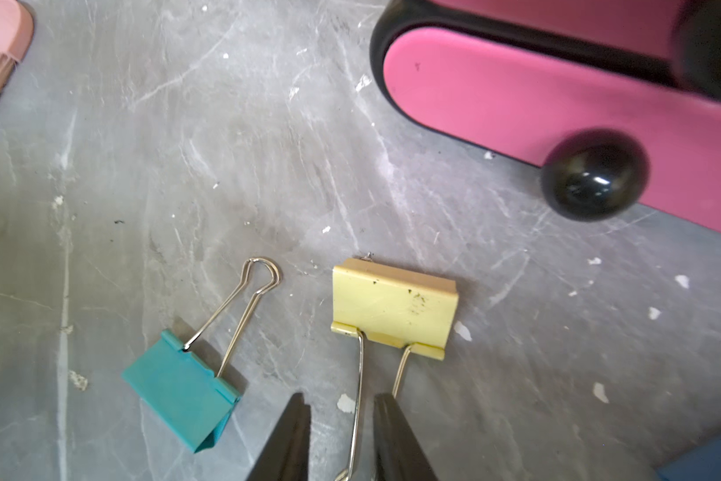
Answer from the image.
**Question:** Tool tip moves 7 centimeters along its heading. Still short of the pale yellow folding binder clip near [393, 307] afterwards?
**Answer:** nope

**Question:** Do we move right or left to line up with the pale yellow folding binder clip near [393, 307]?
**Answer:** right

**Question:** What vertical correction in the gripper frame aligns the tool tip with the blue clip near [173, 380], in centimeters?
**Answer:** down 2.9 centimeters

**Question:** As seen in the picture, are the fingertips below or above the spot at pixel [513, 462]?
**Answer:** above

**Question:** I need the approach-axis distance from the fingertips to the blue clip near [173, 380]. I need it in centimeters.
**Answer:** ~3.4 centimeters

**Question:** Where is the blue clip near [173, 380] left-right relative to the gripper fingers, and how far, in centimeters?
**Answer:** left 7.7 centimeters

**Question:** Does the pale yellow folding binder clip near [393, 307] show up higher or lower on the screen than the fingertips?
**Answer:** higher

